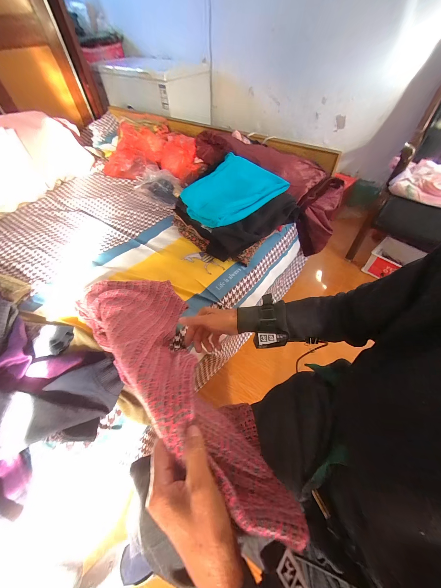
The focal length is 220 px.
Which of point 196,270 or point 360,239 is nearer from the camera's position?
point 196,270

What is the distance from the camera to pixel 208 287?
69.1 centimetres

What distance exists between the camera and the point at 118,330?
1.559 ft

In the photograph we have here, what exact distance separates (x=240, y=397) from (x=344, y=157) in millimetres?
1795

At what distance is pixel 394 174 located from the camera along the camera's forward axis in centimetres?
113.6

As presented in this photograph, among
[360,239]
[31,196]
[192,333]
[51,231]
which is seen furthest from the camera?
[360,239]

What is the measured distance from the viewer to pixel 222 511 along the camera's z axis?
0.22 metres

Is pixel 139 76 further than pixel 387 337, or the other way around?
pixel 139 76

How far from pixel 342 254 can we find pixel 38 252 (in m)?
1.63

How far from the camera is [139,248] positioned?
791 millimetres

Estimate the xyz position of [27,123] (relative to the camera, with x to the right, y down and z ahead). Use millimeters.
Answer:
(-834, -738, 953)

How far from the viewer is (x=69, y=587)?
17.57 inches

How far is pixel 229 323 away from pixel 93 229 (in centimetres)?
73.6

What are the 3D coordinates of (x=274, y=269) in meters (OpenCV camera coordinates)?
(0.212, -0.098, 0.861)

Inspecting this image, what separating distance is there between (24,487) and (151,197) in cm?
97.4

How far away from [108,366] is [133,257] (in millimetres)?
395

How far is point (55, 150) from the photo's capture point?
1.03 m

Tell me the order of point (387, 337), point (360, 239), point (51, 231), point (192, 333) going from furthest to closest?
point (360, 239), point (51, 231), point (192, 333), point (387, 337)

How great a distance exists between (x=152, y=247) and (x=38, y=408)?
0.55m

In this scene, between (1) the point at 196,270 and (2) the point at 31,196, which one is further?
(2) the point at 31,196

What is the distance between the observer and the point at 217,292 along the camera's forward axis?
693 millimetres

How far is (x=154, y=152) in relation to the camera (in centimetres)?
113.0

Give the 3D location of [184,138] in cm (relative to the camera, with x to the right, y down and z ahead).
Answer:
(-18.6, -81.2, 114.6)
